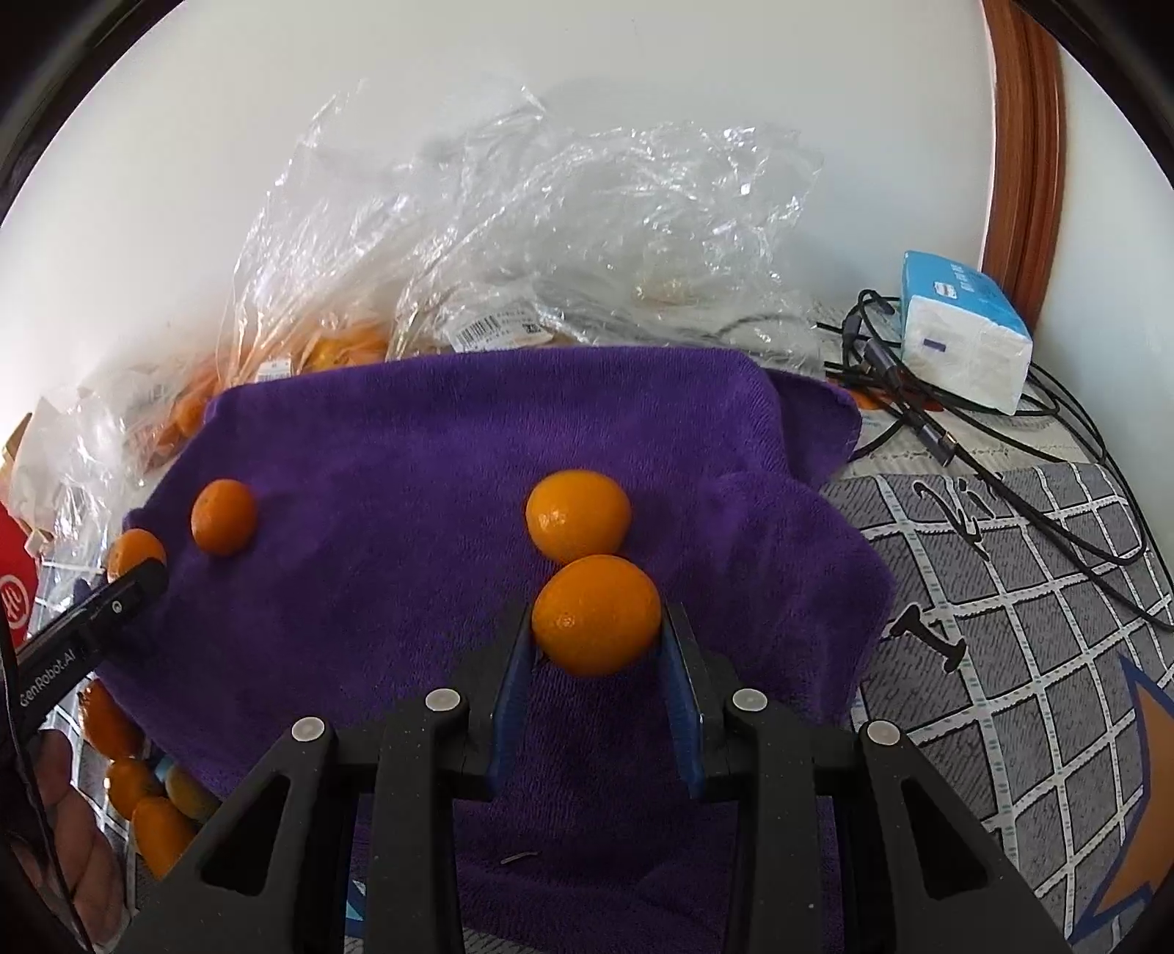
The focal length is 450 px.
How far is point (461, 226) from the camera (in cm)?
25.1
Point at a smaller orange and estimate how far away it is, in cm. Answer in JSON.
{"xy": [226, 508], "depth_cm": 16.6}
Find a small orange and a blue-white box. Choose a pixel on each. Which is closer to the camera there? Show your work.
Small orange: at (596, 614), depth ≈ 10.2 cm
Blue-white box: at (963, 339), depth ≈ 18.6 cm
Depths: 10.2 < 18.6
Answer: small orange
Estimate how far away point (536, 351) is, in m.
0.199
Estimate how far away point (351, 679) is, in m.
0.133
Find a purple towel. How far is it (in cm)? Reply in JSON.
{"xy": [389, 478], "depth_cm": 19.8}
